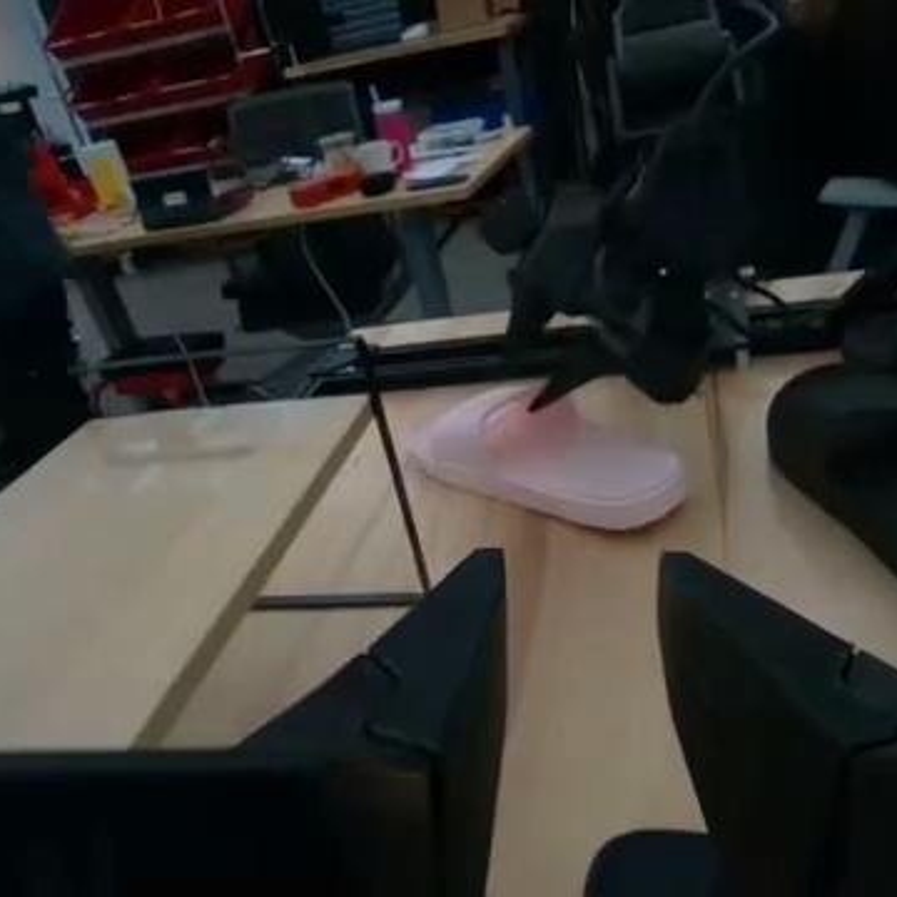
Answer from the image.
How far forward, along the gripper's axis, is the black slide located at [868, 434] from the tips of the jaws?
37.4 cm.
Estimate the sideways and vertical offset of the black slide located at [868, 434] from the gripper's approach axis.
It's 20.8 cm right and 10.1 cm down in the gripper's frame.
